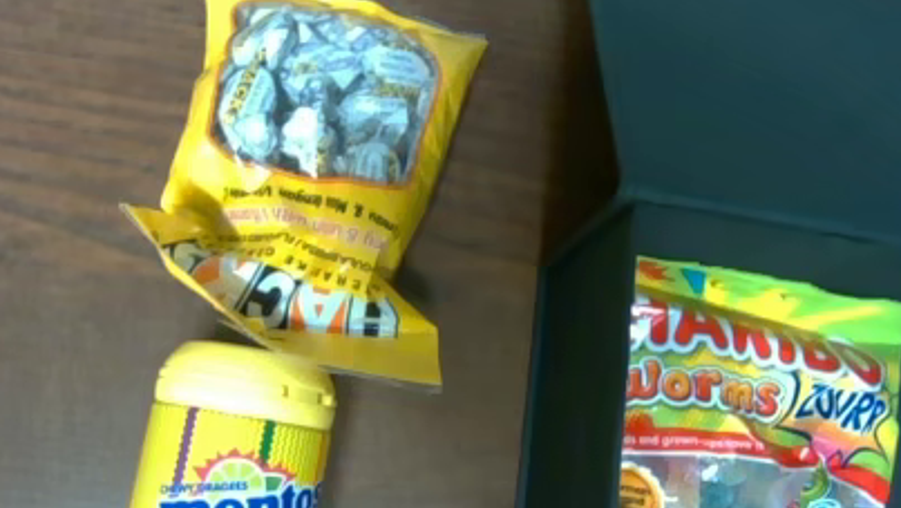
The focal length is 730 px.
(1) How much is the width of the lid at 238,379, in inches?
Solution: Approximately 0.8 inches.
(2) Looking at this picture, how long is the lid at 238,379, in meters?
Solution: I make the lid at 238,379 about 0.052 meters.
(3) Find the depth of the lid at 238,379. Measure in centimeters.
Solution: Roughly 21.1 centimeters from the viewpoint.
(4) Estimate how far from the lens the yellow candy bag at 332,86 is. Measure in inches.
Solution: Looks like 10.1 inches.
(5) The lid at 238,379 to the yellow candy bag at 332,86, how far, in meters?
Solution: That's roughly 0.111 meters.
